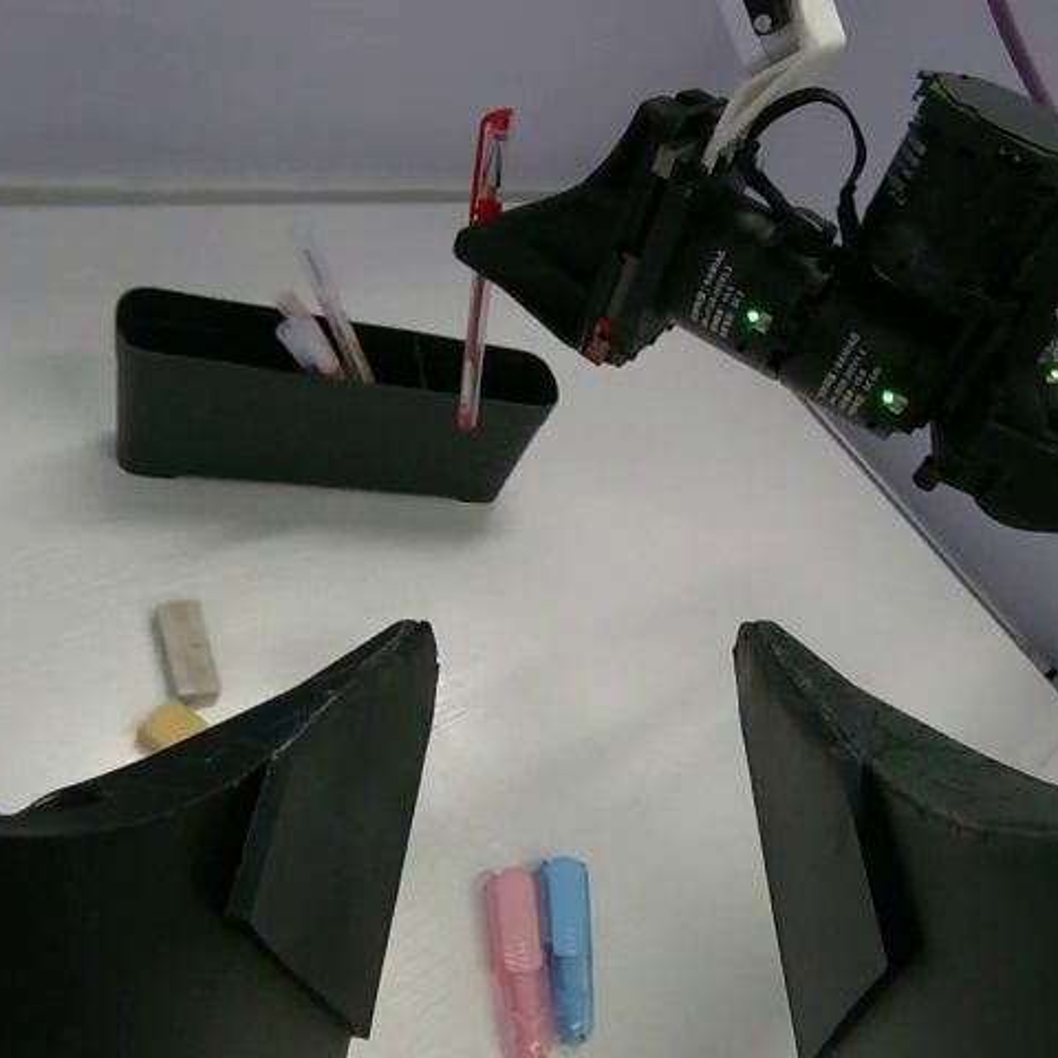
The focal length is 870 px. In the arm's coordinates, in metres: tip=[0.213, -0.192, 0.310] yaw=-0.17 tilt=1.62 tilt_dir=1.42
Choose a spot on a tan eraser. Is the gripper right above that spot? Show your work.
Tan eraser: at (173, 721)
Where the gripper would land: (293, 1028)
Gap right in the image ≈ -0.085 m
Gap up in the image ≈ 0.116 m
Image right, in the arm's axes = (cos(yaw), sin(yaw)) = (cos(-0.17), sin(-0.17)) = (0.986, -0.169)
Image up, in the arm's axes = (-sin(yaw), cos(yaw)) = (0.169, 0.986)
Move = gap right × image right + gap up × image up = -0.085 × (0.986, -0.169) + 0.116 × (0.169, 0.986) = (-0.064, 0.129) m
Target = tip + move = (0.213, -0.192) + (-0.064, 0.129) = (0.149, -0.063) m
Distance to move = √((-0.064)² + 0.129²) = 0.144 m
Lined up (within 0.02 m)? 0.144 ≥ 0.02, so no
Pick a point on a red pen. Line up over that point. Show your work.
Red pen: at (486, 203)
Where the gripper would land: (293, 1028)
Gap right in the image ≈ -0.022 m, ignoring height (the point only appears right of the landing spot because of the viewpoint)
Gap up in the image ≈ 0.260 m
Image right, in the arm's axes = (cos(yaw), sin(yaw)) = (cos(-0.17), sin(-0.17)) = (0.986, -0.169)
Image up, in the arm's axes = (-sin(yaw), cos(yaw)) = (0.169, 0.986)
Move = gap right × image right + gap up × image up = -0.022 × (0.986, -0.169) + 0.260 × (0.169, 0.986) = (0.022, 0.260) m
Target = tip + move = (0.213, -0.192) + (0.022, 0.260) = (0.235, 0.068) m
Distance to move = √(0.022² + 0.260²) = 0.261 m
Already lined up (within 0.02 m)? 0.261 ≥ 0.02, so no
